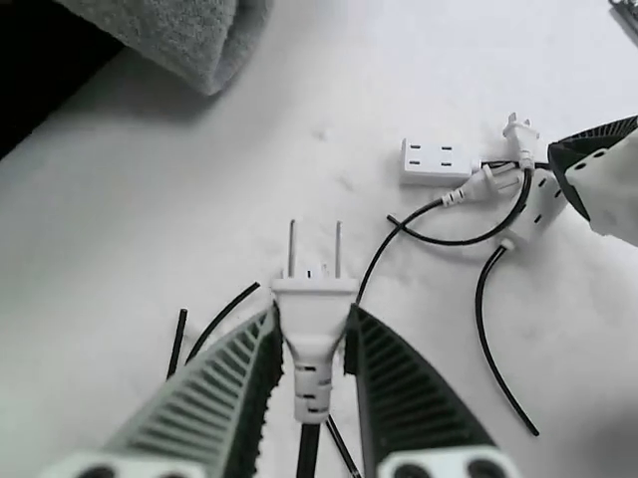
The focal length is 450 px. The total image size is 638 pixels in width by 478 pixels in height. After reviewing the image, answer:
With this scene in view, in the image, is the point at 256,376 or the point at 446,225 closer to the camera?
the point at 256,376

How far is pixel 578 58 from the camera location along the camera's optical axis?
351mm

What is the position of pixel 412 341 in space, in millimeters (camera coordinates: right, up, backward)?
(64, -70, -313)

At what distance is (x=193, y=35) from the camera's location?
294 mm

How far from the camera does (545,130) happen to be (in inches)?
13.38

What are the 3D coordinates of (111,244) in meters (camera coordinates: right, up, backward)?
(-0.169, -0.003, -0.365)

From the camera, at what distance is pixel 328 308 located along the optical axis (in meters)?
0.126

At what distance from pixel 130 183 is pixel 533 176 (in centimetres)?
31.4

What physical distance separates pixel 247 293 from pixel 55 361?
0.159 meters

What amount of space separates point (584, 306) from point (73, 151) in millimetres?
417

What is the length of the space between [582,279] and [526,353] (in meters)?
0.064

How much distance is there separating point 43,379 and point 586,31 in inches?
19.79

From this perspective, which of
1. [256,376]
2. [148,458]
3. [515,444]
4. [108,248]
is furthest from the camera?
[108,248]

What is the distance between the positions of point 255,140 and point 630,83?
0.292 m

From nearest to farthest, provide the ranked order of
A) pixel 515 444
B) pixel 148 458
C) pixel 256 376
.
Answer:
pixel 148 458 < pixel 256 376 < pixel 515 444

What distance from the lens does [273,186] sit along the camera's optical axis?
14.14 inches

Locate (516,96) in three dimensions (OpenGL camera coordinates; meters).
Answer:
(0.152, 0.112, -0.350)

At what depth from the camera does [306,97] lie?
1.227 ft

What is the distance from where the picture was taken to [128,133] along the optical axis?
1.266 ft

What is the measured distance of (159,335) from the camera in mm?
341

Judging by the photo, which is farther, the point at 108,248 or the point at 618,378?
the point at 108,248

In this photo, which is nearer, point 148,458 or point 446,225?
point 148,458

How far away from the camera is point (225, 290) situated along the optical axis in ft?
1.125
